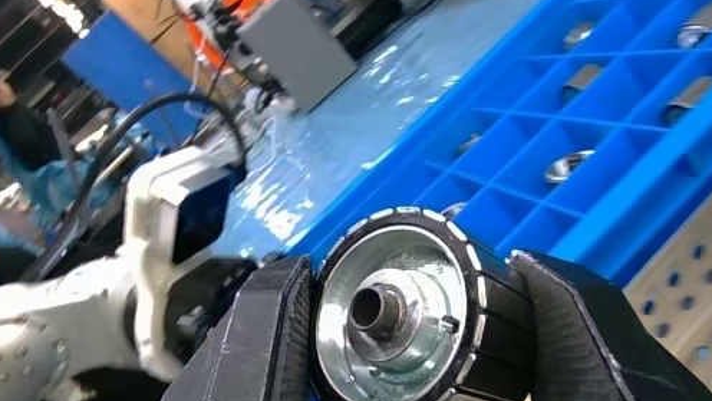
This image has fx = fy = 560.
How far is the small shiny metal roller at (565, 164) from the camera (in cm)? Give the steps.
True size ~ 2.2 cm
Endpoints: (548, 182), (579, 151)
Size in the image = sqrt((579 - 548)**2 + (182 - 151)**2) = 44 px
Depth = focal length * true size / size in the image = 560 * 2.2 / 44 = 28.0 cm
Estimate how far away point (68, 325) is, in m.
0.296
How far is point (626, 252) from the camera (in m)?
0.207
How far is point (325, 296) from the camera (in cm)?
10.0
